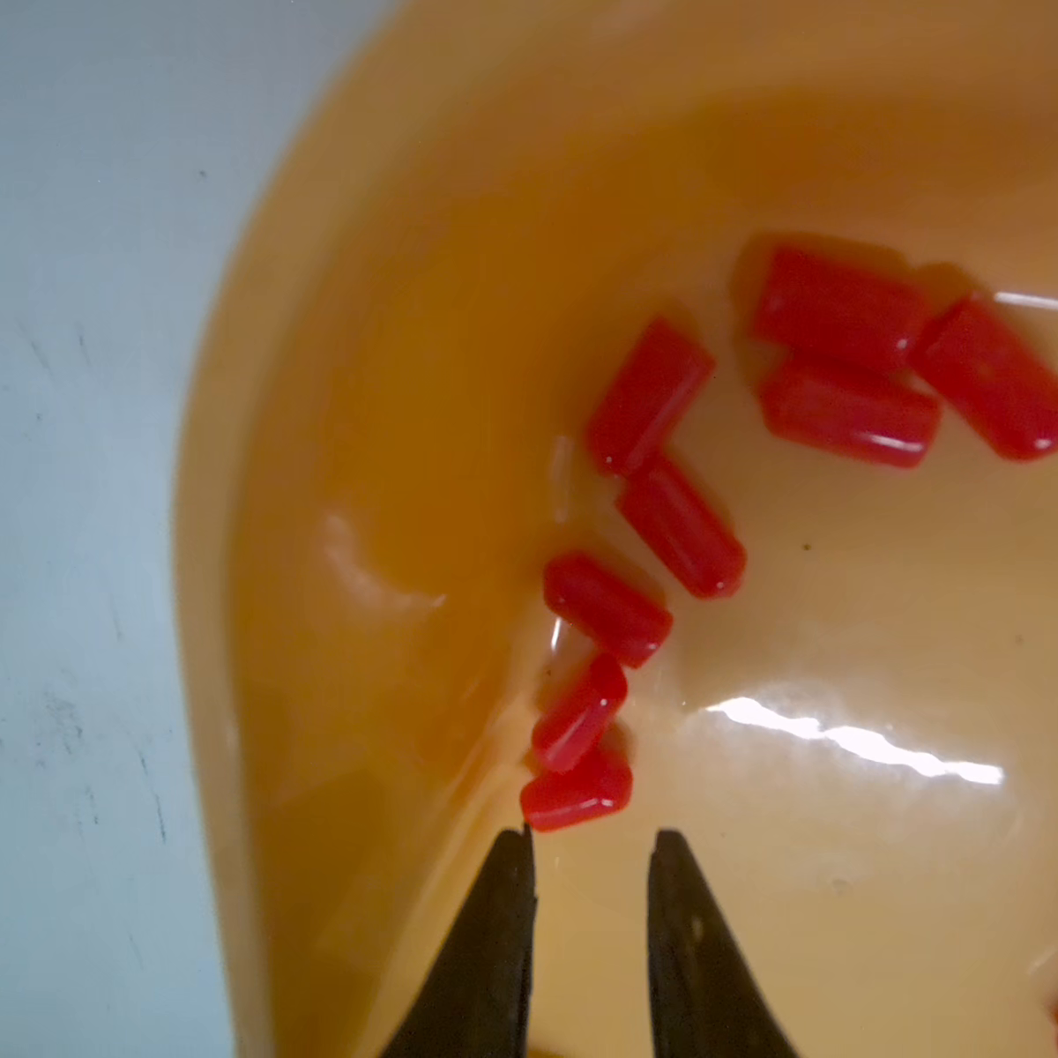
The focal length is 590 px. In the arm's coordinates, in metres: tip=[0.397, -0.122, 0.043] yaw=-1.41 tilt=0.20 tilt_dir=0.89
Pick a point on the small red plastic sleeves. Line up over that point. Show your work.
Small red plastic sleeves: at (574, 794)
Spot straight below the gripper: (609, 743)
Gap right in the picture ~ -0.008 m
Gap up in the picture ~ -0.009 m
Picture right, in the arm's axes = (cos(yaw), sin(yaw)) = (cos(-1.41), sin(-1.41)) = (0.160, -0.987)
Picture up, in the arm's axes = (-sin(yaw), cos(yaw)) = (0.987, 0.160)
Move = gap right * picture right + gap up * picture up = -0.008 * (0.160, -0.987) + (-0.009) * (0.987, 0.160) = (-0.010, 0.006) m
New position = tip + move = (0.397, -0.122) + (-0.010, 0.006) = (0.387, -0.116) m
Length of the move = sqrt((-0.010)**2 + 0.006**2) = 0.012 m
Lined up before moving (within 0.02 m)? 0.012 < 0.02, so yes
